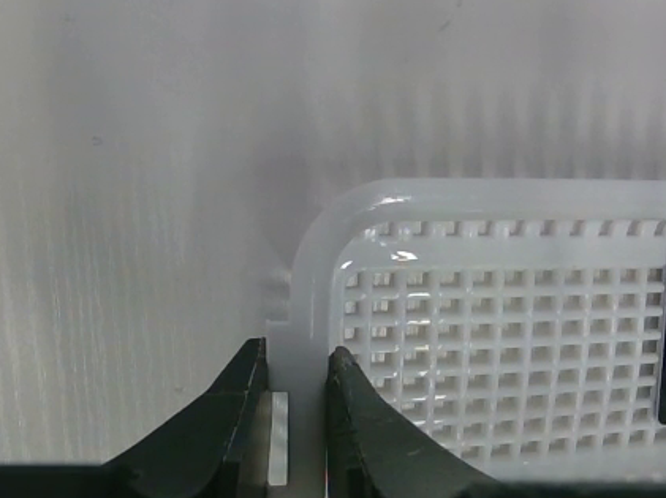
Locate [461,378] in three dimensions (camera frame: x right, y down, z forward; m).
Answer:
(0.036, 0.037, 0.175)

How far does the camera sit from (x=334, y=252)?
0.159m

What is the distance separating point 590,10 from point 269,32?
0.090m

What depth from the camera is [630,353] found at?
0.191 m

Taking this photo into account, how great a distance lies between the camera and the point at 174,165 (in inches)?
5.88

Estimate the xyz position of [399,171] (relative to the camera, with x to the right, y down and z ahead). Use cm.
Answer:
(1.7, -2.0, 16.6)

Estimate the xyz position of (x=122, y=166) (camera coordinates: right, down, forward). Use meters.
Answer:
(-0.050, -0.020, 0.146)

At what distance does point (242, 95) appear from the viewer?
0.499 ft

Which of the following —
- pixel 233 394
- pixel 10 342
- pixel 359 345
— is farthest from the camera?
pixel 359 345

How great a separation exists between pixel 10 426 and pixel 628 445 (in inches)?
7.08

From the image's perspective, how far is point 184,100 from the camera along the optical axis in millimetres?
148

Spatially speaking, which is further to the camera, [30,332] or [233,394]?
[30,332]

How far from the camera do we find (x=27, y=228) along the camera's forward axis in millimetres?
141

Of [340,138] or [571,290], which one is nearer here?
[340,138]

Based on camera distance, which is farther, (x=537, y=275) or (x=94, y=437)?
(x=537, y=275)

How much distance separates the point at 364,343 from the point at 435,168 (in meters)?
0.050

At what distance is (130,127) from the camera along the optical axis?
0.478 feet

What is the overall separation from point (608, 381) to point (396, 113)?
10.4cm

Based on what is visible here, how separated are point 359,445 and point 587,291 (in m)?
0.119

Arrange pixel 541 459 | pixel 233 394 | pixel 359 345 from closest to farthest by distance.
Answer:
pixel 233 394, pixel 359 345, pixel 541 459

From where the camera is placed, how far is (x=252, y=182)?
0.509 feet

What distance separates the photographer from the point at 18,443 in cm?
14.6

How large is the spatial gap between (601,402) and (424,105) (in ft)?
0.344
